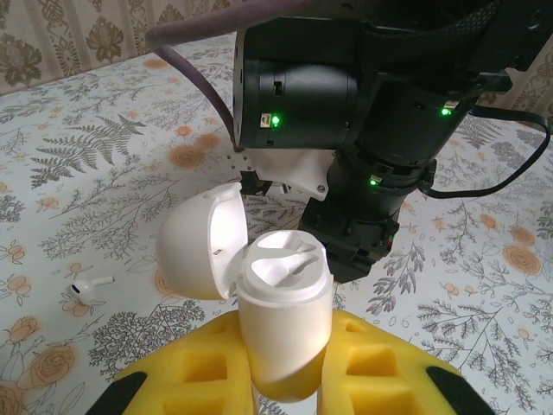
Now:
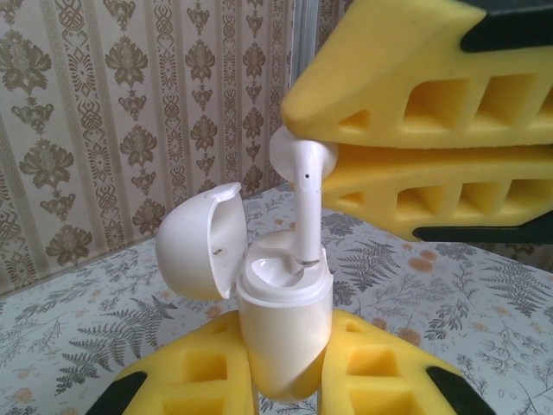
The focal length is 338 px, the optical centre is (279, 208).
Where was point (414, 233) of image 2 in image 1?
moved
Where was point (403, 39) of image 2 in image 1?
out of view
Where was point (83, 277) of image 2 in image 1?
[39, 96]
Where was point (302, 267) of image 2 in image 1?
moved
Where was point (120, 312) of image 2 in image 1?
[86, 127]
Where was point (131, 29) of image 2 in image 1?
out of view
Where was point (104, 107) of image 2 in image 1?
out of view
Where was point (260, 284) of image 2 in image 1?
moved
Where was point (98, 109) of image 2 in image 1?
out of view
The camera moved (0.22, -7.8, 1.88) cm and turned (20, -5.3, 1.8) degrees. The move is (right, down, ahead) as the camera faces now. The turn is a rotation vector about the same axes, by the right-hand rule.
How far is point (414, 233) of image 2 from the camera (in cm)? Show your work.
In image 1: it moved, so can't triangulate
Depth by eye ≈ 8.7 cm
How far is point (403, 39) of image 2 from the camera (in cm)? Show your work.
In image 1: out of view, so can't triangulate
Depth by eye ≈ 5.9 cm
